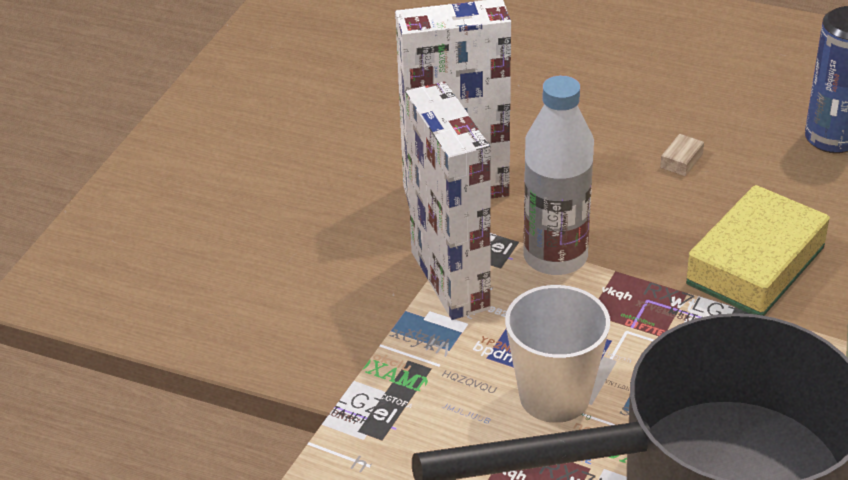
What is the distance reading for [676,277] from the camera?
138.6 cm

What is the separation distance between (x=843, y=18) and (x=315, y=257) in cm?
51.8

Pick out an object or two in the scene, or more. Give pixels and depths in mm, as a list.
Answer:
- cup [556, 333]: 1279 mm
- block [682, 154]: 1489 mm

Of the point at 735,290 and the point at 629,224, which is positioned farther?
the point at 629,224

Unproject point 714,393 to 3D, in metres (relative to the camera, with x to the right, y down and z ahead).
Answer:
(0.228, 0.120, 1.262)

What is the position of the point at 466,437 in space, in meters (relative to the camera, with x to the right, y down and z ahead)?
(0.033, 0.154, 1.253)

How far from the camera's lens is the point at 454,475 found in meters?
1.08

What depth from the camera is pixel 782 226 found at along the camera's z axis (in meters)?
1.38

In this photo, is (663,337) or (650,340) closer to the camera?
(663,337)

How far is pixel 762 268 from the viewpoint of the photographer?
52.63 inches

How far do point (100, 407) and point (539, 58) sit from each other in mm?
1154

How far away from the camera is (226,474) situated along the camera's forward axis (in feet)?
7.86

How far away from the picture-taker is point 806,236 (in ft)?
4.48

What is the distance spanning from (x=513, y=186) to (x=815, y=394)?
0.38 m

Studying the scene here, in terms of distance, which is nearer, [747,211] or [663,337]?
[663,337]

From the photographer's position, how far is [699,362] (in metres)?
1.24

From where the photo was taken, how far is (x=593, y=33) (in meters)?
1.67

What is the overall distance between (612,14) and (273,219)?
46.6 centimetres
